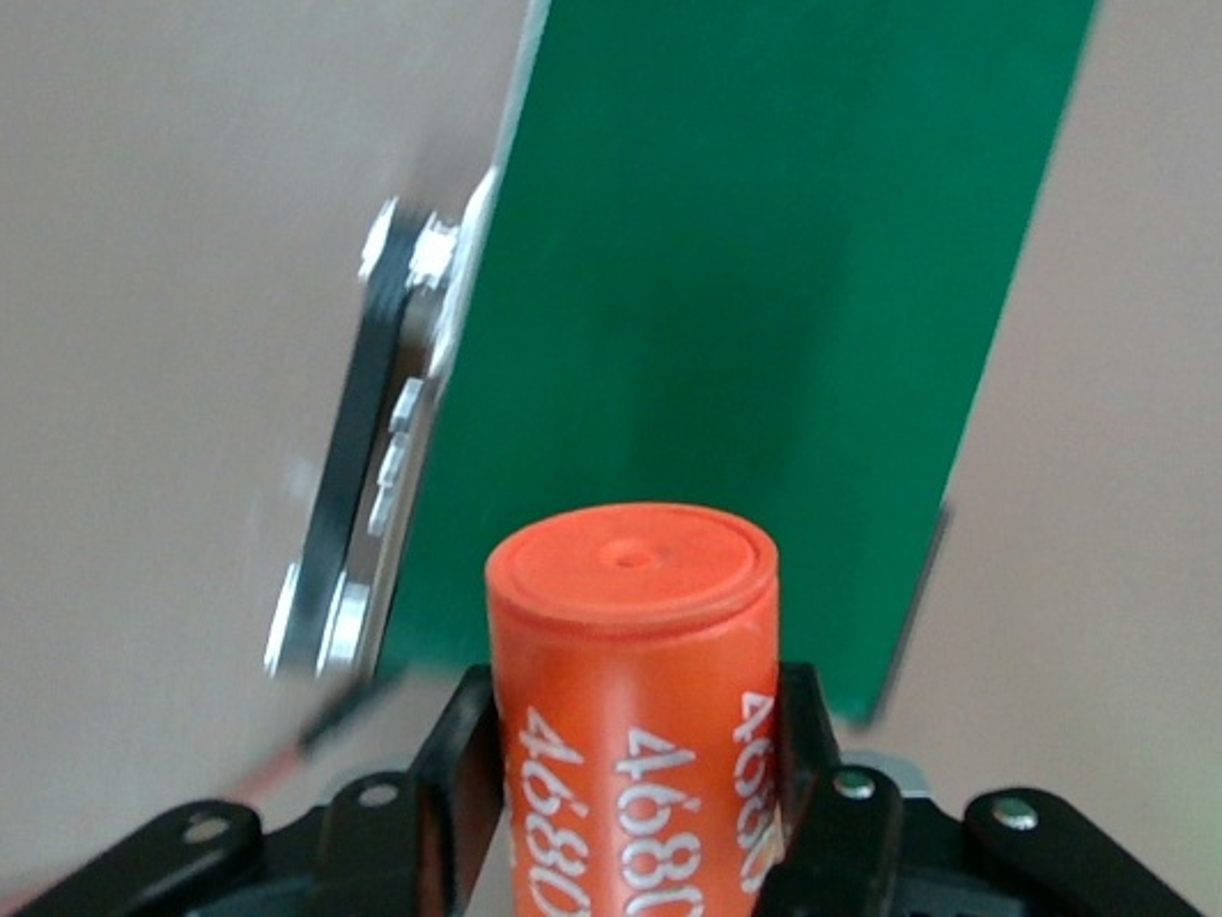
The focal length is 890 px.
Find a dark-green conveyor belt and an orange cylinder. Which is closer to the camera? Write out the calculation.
Dark-green conveyor belt: pixel (807, 159), depth ≈ 23.6 cm
Orange cylinder: pixel (635, 711), depth ≈ 12.6 cm
Compare the depths: 12.6 < 23.6
Answer: orange cylinder
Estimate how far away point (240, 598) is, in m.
0.291
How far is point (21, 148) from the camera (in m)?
0.252
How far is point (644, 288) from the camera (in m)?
0.233
